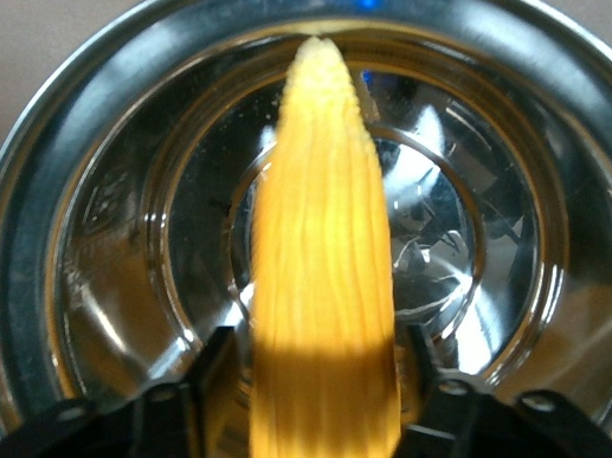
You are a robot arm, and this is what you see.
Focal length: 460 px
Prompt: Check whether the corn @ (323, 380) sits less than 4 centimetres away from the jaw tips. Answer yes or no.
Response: Yes

